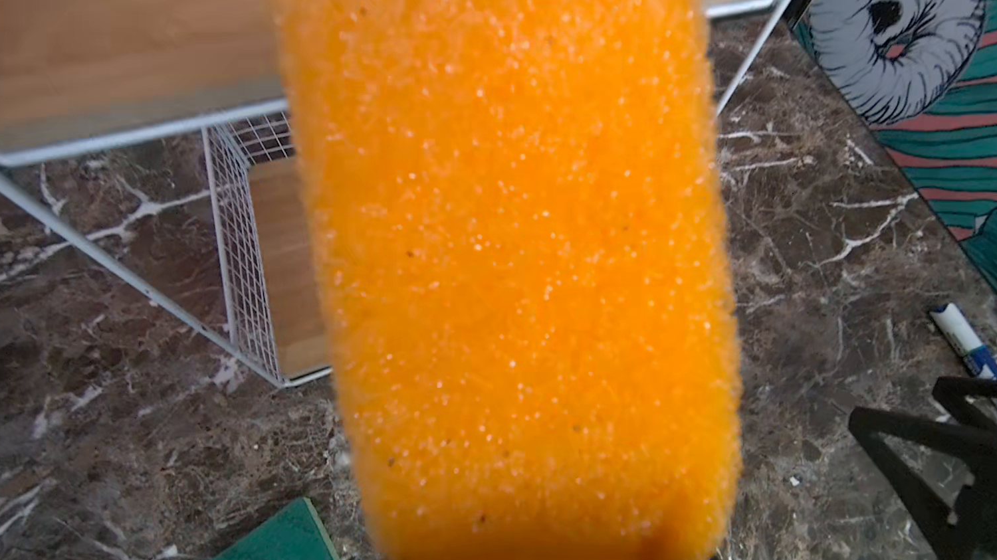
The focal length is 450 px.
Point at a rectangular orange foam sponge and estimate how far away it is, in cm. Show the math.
Position in the image: (497, 74)
Opposite edges: (327, 320), (728, 263)
Size in the image = √((728 - 327)² + (320 - 263)²) = 405 px
Real size ≈ 6.8 cm
Distance = focal length · real size / size in the image = 450 · 6.8 / 405 = 7.6 cm
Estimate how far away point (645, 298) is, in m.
0.075
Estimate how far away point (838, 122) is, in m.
0.543
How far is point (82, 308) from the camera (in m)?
0.346
